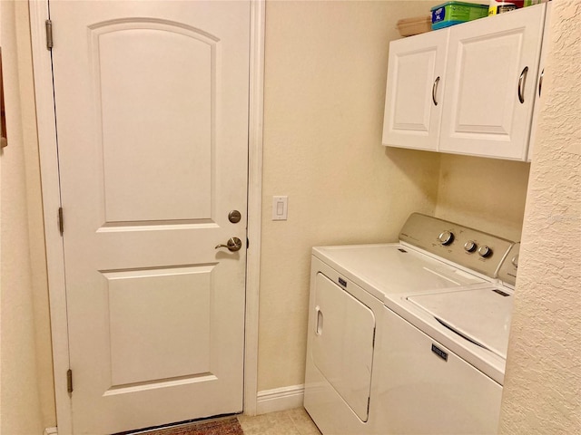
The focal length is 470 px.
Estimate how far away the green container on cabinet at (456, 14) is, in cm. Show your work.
Endpoints: (431, 20), (488, 5)
True size ≈ 23.4 cm
Apparent size = sqrt((488 - 431)^2 + (20 - 5)^2) = 59 px
Distance from the camera = focal length * true size / apparent size = 470 * 23.4 / 59 = 186.4 cm
